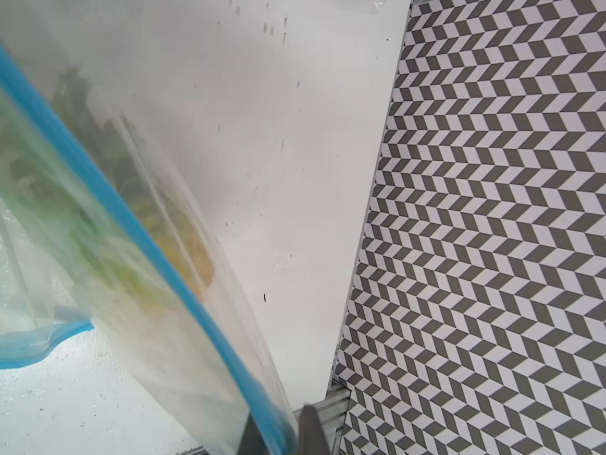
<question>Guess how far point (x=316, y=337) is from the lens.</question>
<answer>24.6in</answer>
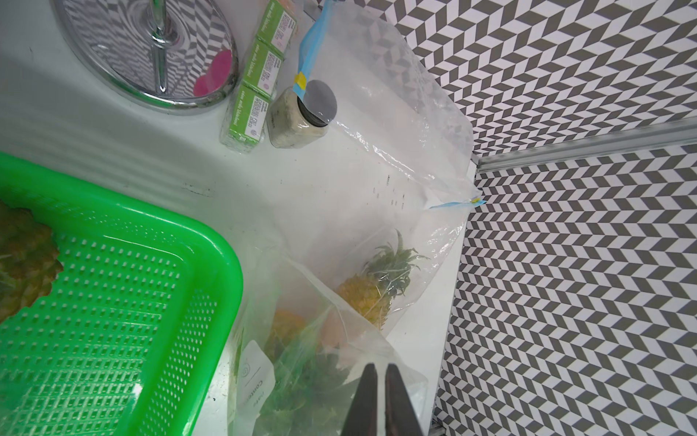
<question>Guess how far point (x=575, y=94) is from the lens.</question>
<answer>16.4in</answer>
